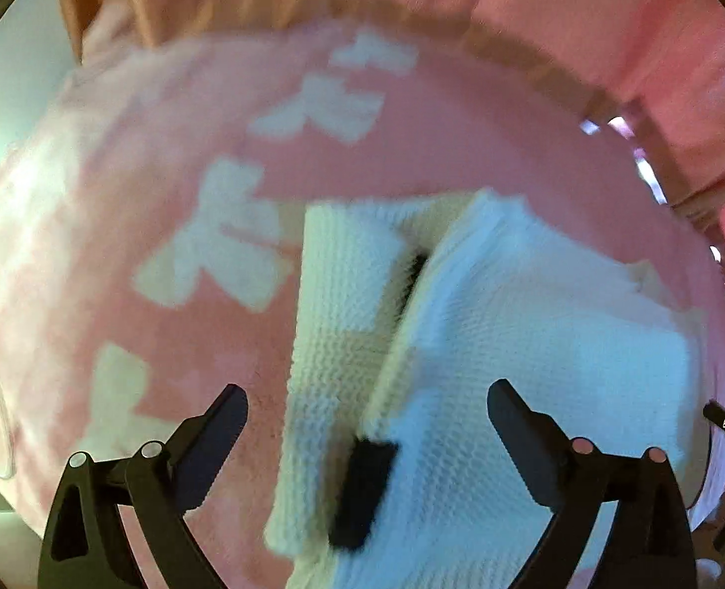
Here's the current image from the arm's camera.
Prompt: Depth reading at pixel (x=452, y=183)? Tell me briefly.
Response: From where the picture was taken, pixel (x=452, y=183) is about 21.2 cm away.

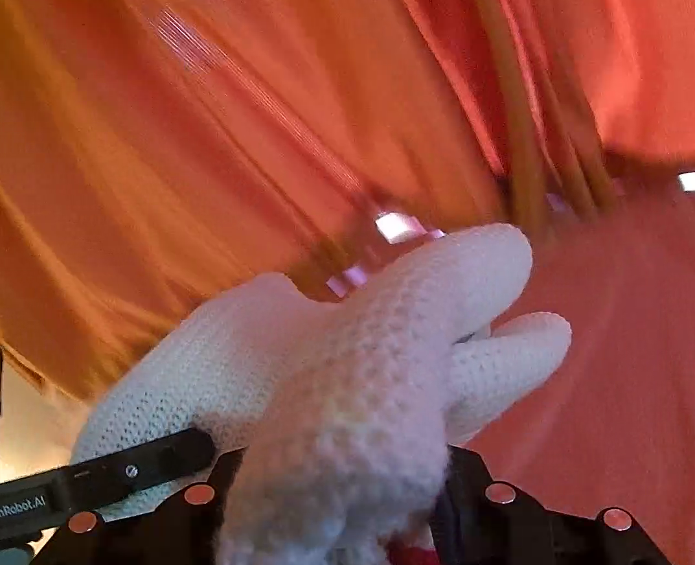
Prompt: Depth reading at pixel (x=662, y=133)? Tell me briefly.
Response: From where the picture was taken, pixel (x=662, y=133) is about 33.8 cm away.

